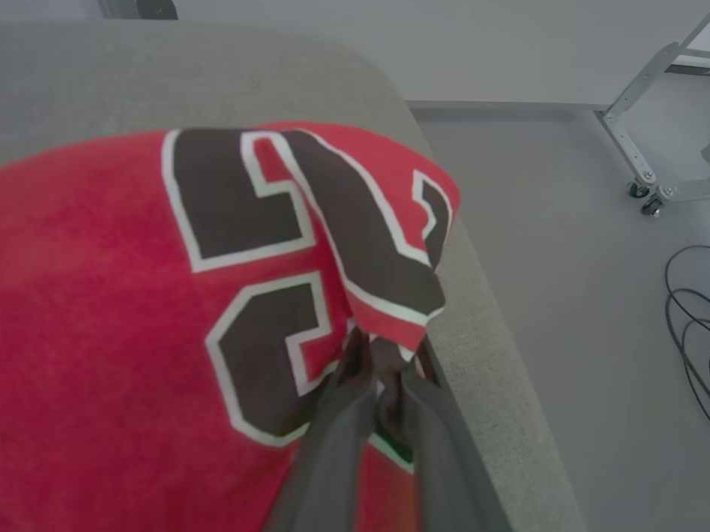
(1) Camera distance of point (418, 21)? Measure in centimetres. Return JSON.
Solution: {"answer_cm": 56.5}
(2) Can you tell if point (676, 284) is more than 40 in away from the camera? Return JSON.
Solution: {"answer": false}
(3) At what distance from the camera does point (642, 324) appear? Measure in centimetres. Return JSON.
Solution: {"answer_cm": 60.1}
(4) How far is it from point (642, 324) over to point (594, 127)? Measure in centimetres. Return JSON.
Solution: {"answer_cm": 49.2}
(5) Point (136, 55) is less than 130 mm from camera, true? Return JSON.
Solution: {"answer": false}
